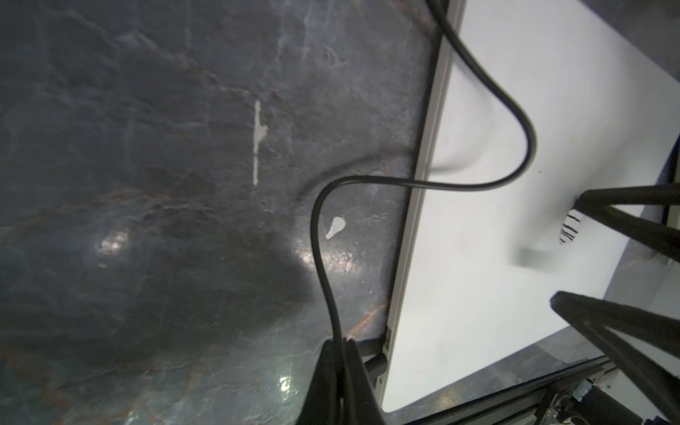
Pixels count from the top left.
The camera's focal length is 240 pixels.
- estimated depth of the black plug at 375,362 (centimetres): 13
- 3D distance between the black plug at 375,362 and point 236,68 (centimetres): 14
- camera range to point 236,68 (centimetres): 7
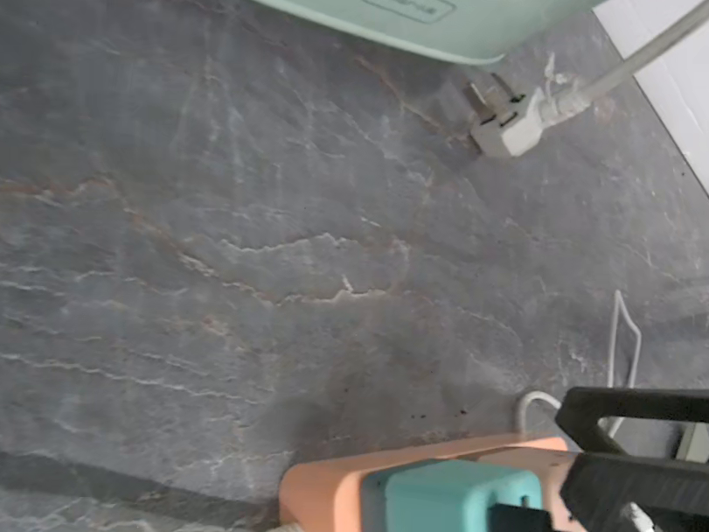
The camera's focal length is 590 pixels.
- estimated depth of the loose white plug at 516,121 (centimetres): 29
- 3D distance between the loose white plug at 516,121 and point 253,184 (centimetres): 14
- camera range to point 73,453 (centimetres): 16
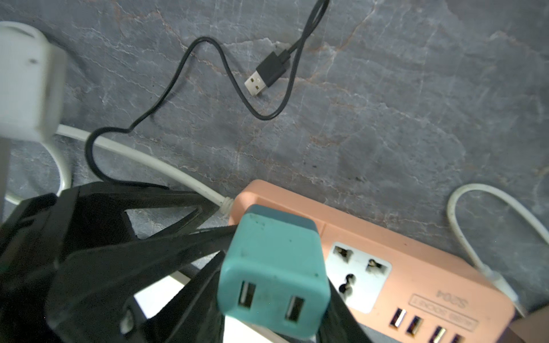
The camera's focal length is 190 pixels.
- estimated depth of point 440,16 (centimetres): 11
- 3D distance between point 241,250 and point 483,310 (centimetres): 14
- camera range to point 483,310 (centimetres): 10
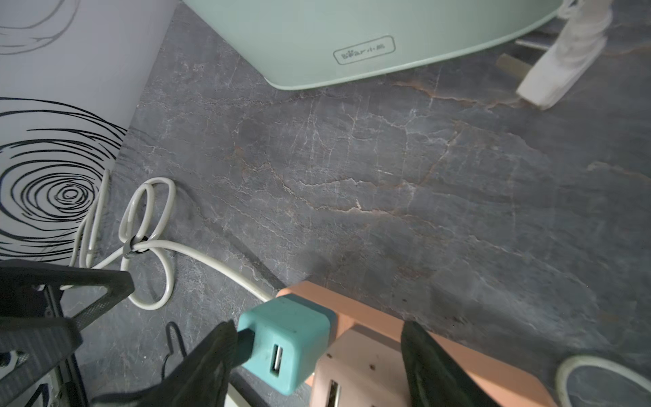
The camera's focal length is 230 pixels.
- estimated depth of the teal laptop charger at 292,338 (centimetres): 10
- 3D distance between point 304,78 and the teal laptop charger at 292,338 (centimetres): 17
- camera range to point 508,247 (centimetres): 13
